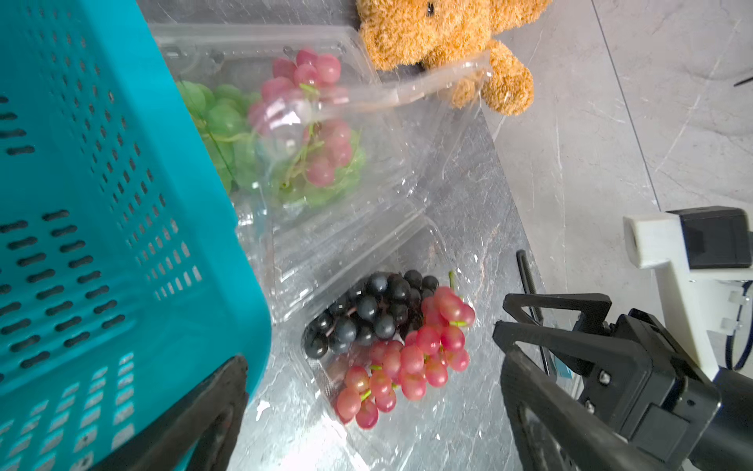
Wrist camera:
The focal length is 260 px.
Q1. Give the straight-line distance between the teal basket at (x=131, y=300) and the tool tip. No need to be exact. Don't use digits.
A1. fifteen centimetres

